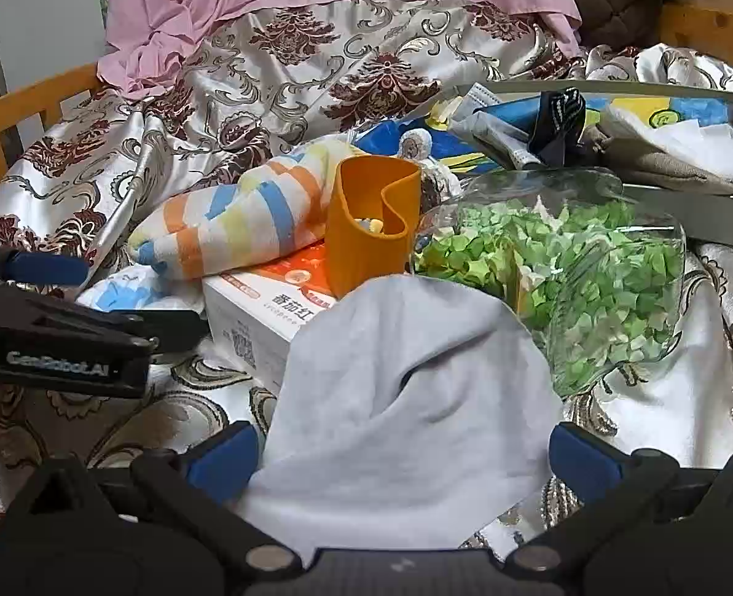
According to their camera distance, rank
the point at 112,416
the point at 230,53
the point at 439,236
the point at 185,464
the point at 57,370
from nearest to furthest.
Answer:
1. the point at 185,464
2. the point at 57,370
3. the point at 112,416
4. the point at 439,236
5. the point at 230,53

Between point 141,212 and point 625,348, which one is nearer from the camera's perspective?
point 625,348

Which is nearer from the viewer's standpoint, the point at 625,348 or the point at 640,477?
the point at 640,477

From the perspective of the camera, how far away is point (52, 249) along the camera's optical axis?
12.15 inches

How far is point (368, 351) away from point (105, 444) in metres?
0.128

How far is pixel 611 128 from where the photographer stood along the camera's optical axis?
26.4 cm

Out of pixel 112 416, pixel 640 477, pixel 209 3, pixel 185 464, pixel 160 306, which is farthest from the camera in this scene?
pixel 209 3

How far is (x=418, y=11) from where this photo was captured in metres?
0.675

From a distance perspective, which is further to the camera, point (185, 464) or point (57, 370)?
point (57, 370)

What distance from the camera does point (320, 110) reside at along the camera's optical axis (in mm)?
577

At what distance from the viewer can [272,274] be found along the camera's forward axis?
223 mm

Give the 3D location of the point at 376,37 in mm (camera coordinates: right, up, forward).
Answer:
(9, 429, 666)

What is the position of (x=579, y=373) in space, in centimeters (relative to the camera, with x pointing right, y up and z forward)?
(9.5, -3.3, 18.7)

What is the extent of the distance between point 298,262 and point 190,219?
6.0cm

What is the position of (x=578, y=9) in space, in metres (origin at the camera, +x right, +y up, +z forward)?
(0.381, 0.549, 0.661)

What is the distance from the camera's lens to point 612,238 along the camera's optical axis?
0.593 ft

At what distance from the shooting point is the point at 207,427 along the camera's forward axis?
7.23 inches

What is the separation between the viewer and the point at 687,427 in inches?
5.55

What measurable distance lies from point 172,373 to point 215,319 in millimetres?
36

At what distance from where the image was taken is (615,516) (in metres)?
0.060

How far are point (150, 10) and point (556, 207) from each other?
1.215 m

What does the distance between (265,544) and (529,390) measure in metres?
0.117

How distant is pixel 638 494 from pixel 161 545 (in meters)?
0.079
